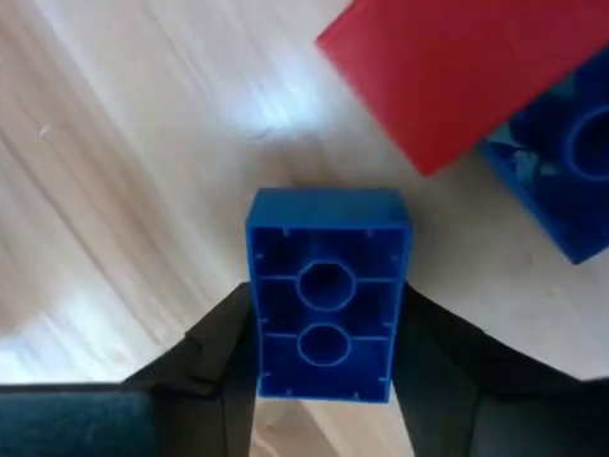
Measure how far the small blue block at (325, 295) and the surface at (379, 92) are from each other.
[A] 0.020 m
[B] 0.201 m
[C] 0.044 m
[D] 0.094 m
-> C
Find the distance between the small blue block at (325, 295) and the camera.
[A] 0.089 m
[B] 0.192 m
[C] 0.413 m
-> A
Depth order question: does the surface at (388, 352) come after the surface at (379, 92) going away from the camera?
[A] Yes
[B] No
-> A
Looking at this photo, what's the depth of the surface at (386, 320)?
[A] 0.093 m
[B] 0.157 m
-> A
Is it the surface at (551, 259) or the surface at (415, 131) that's farther from the camera?
[A] the surface at (415, 131)
[B] the surface at (551, 259)
-> B
Report the depth value at the surface at (497, 122).
[A] 0.064 m
[B] 0.039 m
[C] 0.169 m
[D] 0.104 m
-> A
What is the distance between the camera and the surface at (404, 324)?
[A] 0.042 m
[B] 0.087 m
-> B
